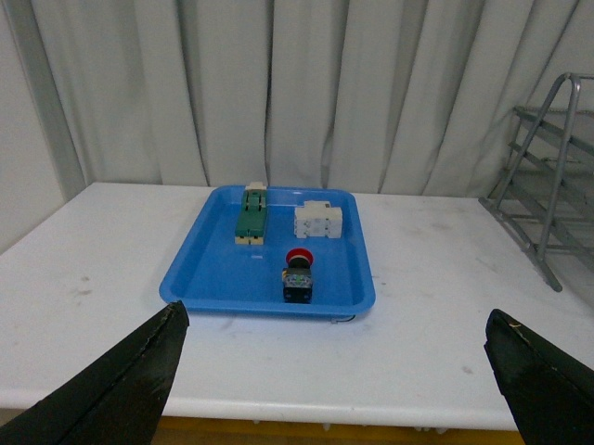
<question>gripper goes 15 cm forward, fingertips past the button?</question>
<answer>no</answer>
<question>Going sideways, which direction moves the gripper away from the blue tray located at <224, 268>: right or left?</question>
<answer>right</answer>
